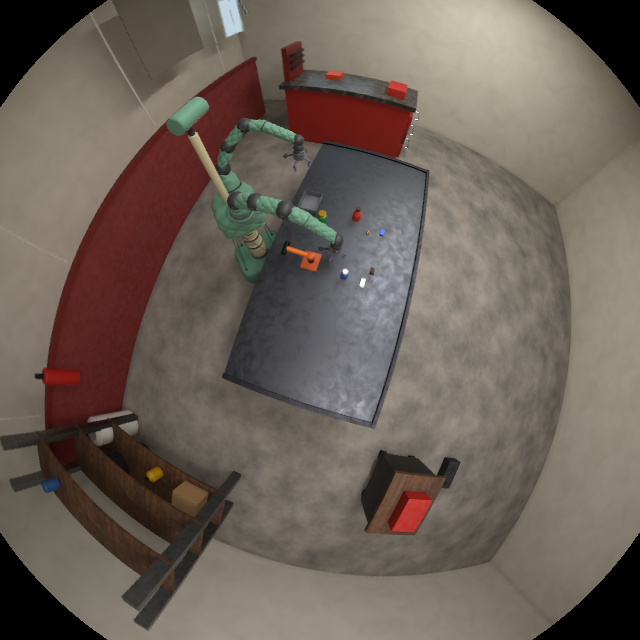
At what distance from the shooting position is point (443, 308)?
2333mm

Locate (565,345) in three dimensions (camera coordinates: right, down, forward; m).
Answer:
(4.018, 0.417, 2.230)

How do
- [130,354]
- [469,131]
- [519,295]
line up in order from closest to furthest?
[130,354]
[519,295]
[469,131]

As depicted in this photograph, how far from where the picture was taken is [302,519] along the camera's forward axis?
6.330ft

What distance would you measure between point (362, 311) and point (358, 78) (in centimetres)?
317.4

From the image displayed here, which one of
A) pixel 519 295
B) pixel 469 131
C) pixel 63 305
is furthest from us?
pixel 469 131

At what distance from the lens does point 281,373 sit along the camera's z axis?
1398mm

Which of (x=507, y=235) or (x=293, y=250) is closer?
(x=293, y=250)

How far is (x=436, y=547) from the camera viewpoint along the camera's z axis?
5.814 ft

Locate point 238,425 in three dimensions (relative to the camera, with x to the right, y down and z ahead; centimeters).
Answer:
(-84.6, 109.5, 213.1)

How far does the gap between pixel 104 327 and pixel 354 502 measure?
130.50 inches

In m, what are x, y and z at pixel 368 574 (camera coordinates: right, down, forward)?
(0.663, 3.477, 1.716)

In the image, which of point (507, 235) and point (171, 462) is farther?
point (507, 235)

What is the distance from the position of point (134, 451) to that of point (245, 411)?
1392mm

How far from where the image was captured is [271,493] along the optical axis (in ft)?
6.54

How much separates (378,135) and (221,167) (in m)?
2.33

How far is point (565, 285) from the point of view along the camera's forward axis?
2406mm

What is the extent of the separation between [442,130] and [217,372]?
5.23 m

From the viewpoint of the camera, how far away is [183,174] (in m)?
2.12

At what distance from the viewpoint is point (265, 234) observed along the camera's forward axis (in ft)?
7.45

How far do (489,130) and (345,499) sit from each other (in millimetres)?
5913

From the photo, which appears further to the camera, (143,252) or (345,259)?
(143,252)

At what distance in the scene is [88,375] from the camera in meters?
1.54
